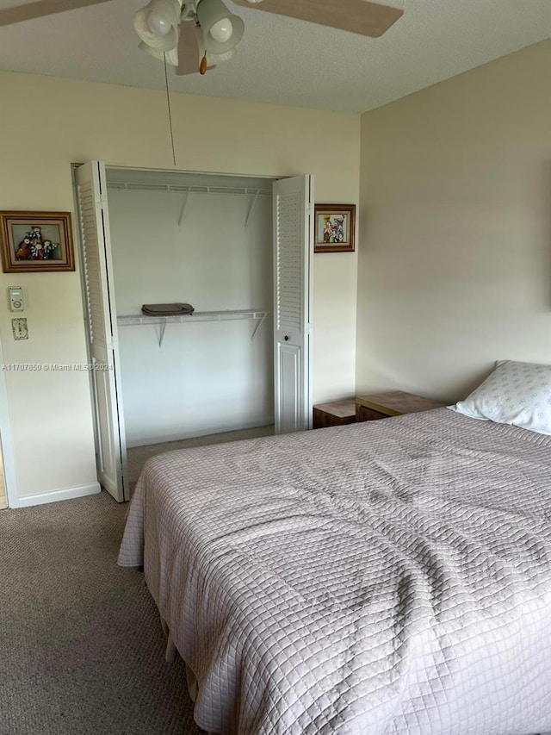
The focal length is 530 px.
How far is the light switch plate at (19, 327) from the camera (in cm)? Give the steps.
Edge pixels: (20, 317), (20, 340)
Actual size ≈ 13.9 cm
Size in the image = 340 - 317 = 23 px
Distance from the camera = focal length * actual size / size in the image = 530 * 13.9 / 23 = 320.3 cm
